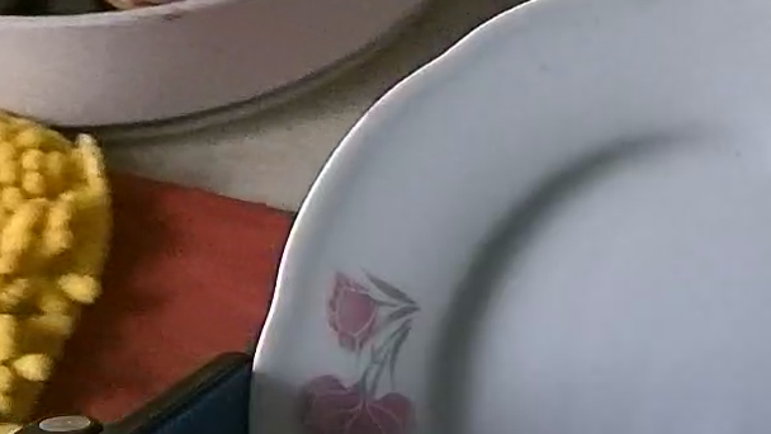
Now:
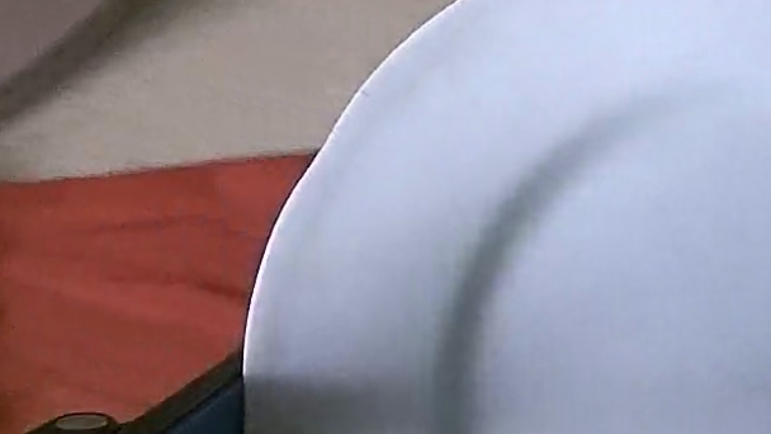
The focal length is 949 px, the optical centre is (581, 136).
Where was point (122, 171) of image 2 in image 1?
hidden
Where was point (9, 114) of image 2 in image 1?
[224, 129]
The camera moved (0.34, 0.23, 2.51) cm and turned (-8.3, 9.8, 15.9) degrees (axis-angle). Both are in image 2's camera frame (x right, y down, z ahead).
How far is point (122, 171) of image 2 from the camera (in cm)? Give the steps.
Match in image 1: hidden, so can't triangulate
Estimated depth ≈ 24.3 cm
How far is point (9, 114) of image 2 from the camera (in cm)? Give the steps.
Match in image 1: (224, 129)
Lens distortion: too large to triangulate
Estimated depth ≈ 25.0 cm
